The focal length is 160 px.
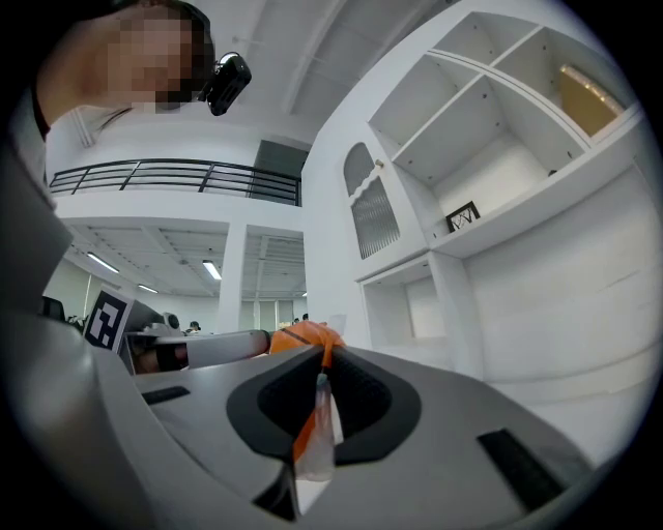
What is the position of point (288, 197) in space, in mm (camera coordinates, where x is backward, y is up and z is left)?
(-2467, 1130, 727)

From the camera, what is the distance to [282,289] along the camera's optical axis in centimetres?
530.5

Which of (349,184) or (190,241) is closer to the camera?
(349,184)

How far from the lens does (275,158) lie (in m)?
3.35

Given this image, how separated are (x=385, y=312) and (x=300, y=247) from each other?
8.511 ft

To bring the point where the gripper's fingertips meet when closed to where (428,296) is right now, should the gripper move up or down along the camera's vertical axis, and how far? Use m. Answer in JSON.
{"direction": "down", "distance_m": 0.071}

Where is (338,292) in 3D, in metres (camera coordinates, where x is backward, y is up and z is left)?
(-1.168, -0.217, -0.051)

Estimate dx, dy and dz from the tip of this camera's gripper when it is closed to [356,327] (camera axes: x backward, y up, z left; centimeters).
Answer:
(-79.8, -33.6, -16.1)

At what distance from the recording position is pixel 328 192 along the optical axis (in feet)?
4.76

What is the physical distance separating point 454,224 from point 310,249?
154.5 cm

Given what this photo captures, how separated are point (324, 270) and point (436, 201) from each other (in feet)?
3.51

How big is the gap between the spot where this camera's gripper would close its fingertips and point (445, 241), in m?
0.33

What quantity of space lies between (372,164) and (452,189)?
1.013 ft

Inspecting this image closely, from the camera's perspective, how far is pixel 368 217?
51.5 cm

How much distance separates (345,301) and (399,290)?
1.717 feet

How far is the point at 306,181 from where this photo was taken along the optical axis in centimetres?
228.4

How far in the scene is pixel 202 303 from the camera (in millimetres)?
4925

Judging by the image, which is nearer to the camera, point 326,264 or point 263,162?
point 326,264

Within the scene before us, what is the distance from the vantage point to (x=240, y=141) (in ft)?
8.36

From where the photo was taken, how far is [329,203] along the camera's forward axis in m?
1.41

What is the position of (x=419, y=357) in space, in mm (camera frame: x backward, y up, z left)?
(-318, -229, -213)

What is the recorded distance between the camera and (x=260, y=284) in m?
4.63

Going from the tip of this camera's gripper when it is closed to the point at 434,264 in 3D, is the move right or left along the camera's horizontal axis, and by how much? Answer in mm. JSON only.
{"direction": "right", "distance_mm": 238}

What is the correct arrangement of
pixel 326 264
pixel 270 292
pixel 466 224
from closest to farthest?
pixel 466 224 < pixel 326 264 < pixel 270 292

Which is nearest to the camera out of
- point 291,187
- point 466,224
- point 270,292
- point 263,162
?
point 466,224

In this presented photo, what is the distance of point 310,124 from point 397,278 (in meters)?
4.50

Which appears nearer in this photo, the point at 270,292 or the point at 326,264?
the point at 326,264
